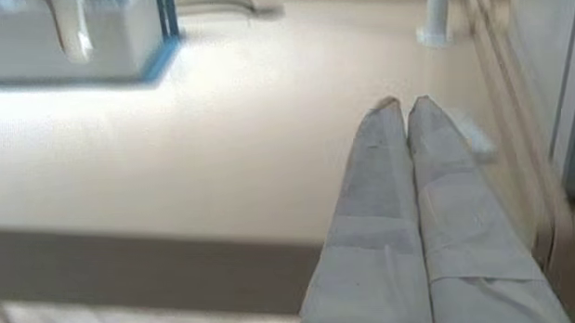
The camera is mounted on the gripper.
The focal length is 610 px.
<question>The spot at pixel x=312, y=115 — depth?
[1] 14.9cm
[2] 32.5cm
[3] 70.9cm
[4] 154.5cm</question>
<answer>[3]</answer>
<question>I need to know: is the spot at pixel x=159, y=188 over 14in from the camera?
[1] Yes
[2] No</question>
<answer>[1]</answer>
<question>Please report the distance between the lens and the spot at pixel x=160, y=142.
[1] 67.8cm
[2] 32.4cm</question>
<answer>[1]</answer>
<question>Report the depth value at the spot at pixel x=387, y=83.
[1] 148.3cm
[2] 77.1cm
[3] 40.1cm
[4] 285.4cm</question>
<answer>[2]</answer>
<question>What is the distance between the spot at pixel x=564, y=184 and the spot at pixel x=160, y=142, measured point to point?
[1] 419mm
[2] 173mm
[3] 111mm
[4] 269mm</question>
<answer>[1]</answer>
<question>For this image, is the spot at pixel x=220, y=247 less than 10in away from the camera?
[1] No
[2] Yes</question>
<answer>[1]</answer>
